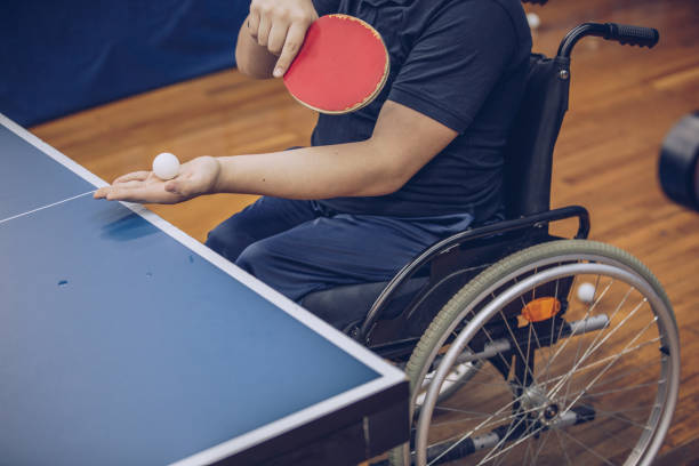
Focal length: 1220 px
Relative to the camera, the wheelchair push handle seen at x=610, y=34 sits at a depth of 198.5 cm.
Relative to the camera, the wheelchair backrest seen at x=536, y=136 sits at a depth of 199.6 cm.
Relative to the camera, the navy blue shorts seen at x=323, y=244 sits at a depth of 200.3 cm.
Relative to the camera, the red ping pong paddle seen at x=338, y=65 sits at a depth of 184.6 cm.
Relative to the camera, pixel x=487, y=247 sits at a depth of 197.1 cm.
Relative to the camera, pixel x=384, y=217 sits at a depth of 204.7 cm.
